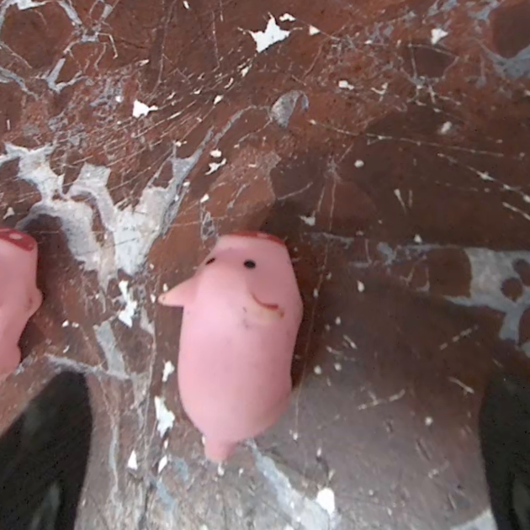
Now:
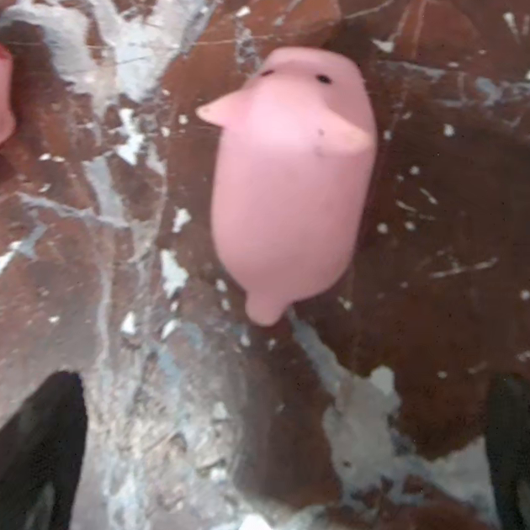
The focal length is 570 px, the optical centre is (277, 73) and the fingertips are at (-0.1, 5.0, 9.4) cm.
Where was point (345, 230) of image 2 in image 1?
[274, 382]
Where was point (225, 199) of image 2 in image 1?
[185, 363]
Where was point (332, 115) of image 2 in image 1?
[253, 295]
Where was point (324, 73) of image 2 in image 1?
[250, 258]
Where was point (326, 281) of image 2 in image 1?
[262, 425]
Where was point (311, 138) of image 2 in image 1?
[239, 314]
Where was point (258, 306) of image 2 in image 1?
[212, 450]
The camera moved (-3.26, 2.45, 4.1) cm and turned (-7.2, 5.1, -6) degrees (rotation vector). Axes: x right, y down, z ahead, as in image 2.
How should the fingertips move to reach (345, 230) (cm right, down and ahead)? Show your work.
In image 1: (274, 382)
Lens distortion: small
Corrected for the turn = (274, 382) rotated by (7.2, -5.1, 6) degrees = (198, 292)
Disparity in x = 198 - 345 = -147 px
Pixels from centre = 198 - 277 = -79 px
Depth = (focal length * move right - pixels from centre * move ahead) / disparity = (570 * (-3.26) - (-79) * 4.1) / (-147) = (-1858.2 - (-323.9)) / (-147) = -1534.3 / (-147) = 10.4 cm
Right of the camera: about 1.2 cm
Down from the camera: about 2.7 cm
Offset = (right, down, depth) - fingertips = (1.2, 2.7, 10.4) - (-0.1, 5.0, 9.4) = (1.3, -2.3, 1.0) cm
Between the fingers? no
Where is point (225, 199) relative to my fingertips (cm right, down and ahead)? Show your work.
In image 1: (185, 363)
Lens distortion: small
Corrected for the turn = (185, 363) rotated by (7.2, -5.1, 6) degrees = (113, 270)
Disparity in x = 113 - 225 = -112 px
Pixels from centre = 113 - 277 = -164 px
Depth = (focal length * move right - pixels from centre * move ahead) / disparity = (570 * (-3.26) - (-164) * 4.1) / (-112) = (-1858.2 - (-672.4)) / (-112) = -1185.8 / (-112) = 10.6 cm
Right of the camera = (x - centre x) * depth / focal length = (225 - 277) * 10.6 / 570 = -1.0 cm
Down from the camera = (y - centre y) * depth / focal length = (199 - 73) * 10.6 / 570 = 2.3 cm
Offset = (right, down, depth) - fingertips = (-1.0, 2.3, 10.6) - (-0.1, 5.0, 9.4) = (-0.9, -2.7, 1.2) cm
Between the fingers? no
